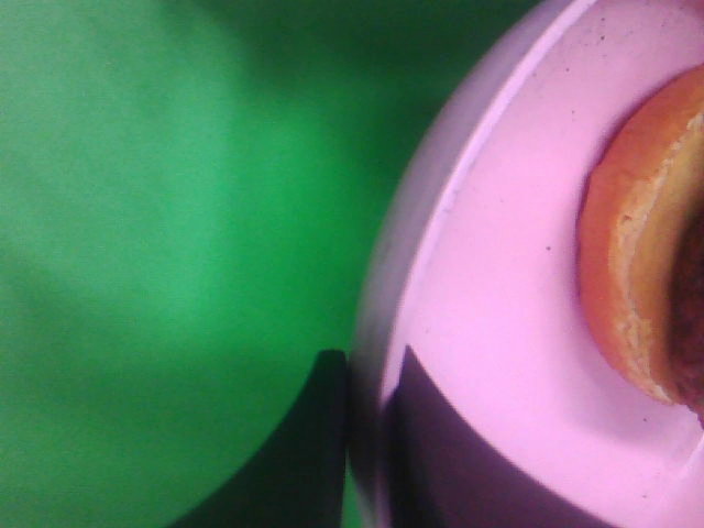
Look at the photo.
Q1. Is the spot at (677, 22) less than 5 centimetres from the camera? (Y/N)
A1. N.

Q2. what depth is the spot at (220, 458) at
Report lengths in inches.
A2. Around 8.2 inches.

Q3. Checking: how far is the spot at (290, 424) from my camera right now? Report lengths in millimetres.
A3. Around 84 millimetres.

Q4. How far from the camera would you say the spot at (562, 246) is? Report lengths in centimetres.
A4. Around 14.3 centimetres.

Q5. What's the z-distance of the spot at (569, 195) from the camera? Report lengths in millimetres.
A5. Around 139 millimetres.

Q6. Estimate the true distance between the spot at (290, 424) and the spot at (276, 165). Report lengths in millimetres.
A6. Around 132 millimetres.

